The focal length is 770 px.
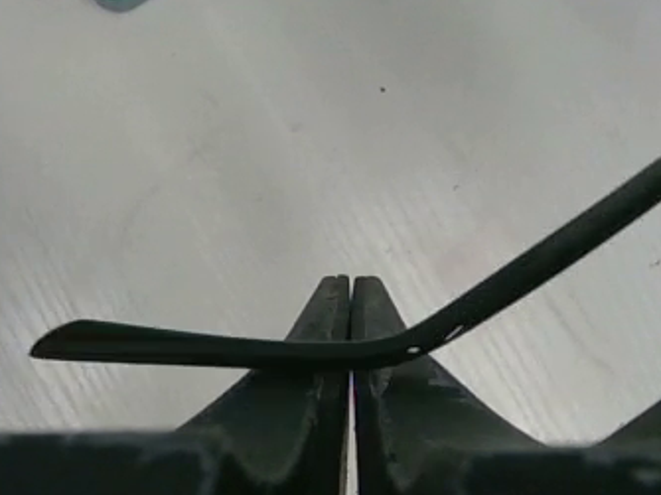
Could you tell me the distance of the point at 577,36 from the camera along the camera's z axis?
271 millimetres

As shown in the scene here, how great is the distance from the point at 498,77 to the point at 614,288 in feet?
0.286

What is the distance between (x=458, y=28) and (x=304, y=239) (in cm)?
9.1

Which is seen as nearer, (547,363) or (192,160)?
(192,160)

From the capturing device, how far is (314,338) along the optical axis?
0.107 meters

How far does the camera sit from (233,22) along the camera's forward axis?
252 mm

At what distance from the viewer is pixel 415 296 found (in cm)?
26.5

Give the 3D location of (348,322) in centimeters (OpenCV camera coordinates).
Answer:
(0.3, 1.1, 11.7)

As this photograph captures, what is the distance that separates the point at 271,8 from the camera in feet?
0.834

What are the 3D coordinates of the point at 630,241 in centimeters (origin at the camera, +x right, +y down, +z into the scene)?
(10.9, -0.2, 27.7)

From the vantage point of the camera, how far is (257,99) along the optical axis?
0.835 ft

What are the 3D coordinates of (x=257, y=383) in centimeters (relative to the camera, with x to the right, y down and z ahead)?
(-0.9, 1.6, 9.5)

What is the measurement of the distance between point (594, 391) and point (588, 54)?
0.122 m

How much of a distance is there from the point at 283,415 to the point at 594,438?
22.3cm

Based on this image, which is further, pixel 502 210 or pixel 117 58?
pixel 502 210

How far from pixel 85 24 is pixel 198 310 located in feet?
0.325

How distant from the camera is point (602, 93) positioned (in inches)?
10.76

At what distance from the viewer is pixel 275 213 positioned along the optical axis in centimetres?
25.6

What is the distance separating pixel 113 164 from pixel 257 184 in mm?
46

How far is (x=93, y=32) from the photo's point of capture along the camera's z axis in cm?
24.6
